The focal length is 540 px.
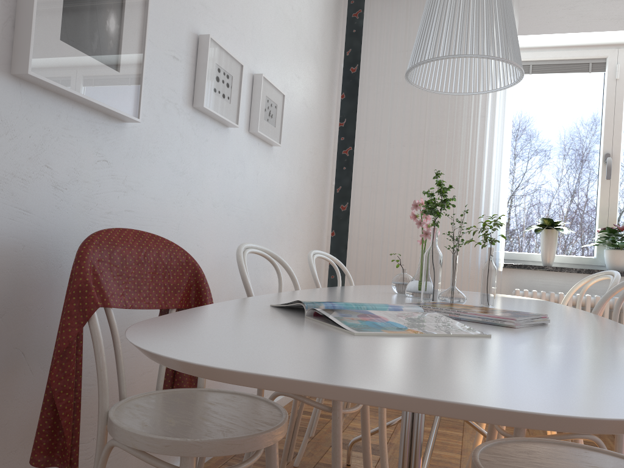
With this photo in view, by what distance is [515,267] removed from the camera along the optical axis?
11.5 ft

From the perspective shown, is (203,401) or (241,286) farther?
(241,286)

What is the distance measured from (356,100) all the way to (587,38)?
61.3 inches

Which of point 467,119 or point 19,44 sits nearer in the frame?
point 19,44

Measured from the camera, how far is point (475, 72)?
3.56 meters

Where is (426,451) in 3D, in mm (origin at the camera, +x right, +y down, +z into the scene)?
(324, 587, 1525)

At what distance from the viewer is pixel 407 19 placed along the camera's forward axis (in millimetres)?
3747

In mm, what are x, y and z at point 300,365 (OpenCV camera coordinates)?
(-12, 129, 573)

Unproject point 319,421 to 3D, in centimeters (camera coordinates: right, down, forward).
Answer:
(4, 96, 293)

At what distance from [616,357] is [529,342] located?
0.13 m

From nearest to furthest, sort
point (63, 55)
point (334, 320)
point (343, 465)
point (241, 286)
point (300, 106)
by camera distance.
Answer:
1. point (334, 320)
2. point (63, 55)
3. point (343, 465)
4. point (241, 286)
5. point (300, 106)

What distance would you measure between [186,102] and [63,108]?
62cm

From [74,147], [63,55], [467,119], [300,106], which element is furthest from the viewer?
[467,119]

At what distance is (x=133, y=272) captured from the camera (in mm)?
1358

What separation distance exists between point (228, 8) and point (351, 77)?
1.81 meters

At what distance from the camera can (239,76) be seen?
2.27 meters

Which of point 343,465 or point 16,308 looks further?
point 343,465

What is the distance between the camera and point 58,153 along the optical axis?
139cm

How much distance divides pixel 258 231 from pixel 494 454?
177 centimetres

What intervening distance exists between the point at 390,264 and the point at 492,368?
10.1ft

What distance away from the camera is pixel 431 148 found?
3626 mm

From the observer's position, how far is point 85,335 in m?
1.53

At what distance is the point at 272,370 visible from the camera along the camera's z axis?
1.76 ft
